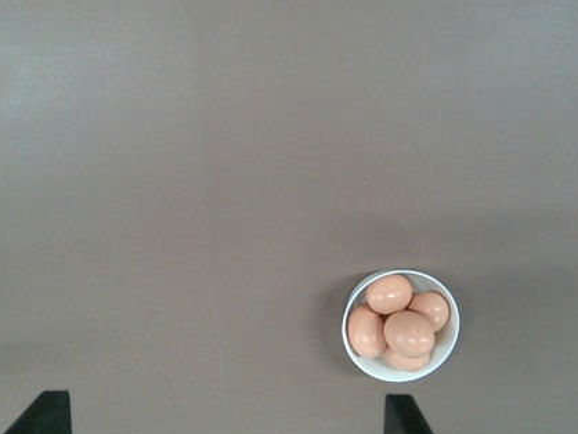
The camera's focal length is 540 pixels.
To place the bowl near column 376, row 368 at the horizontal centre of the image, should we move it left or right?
Left.
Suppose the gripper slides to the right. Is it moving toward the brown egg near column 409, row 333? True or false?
True.
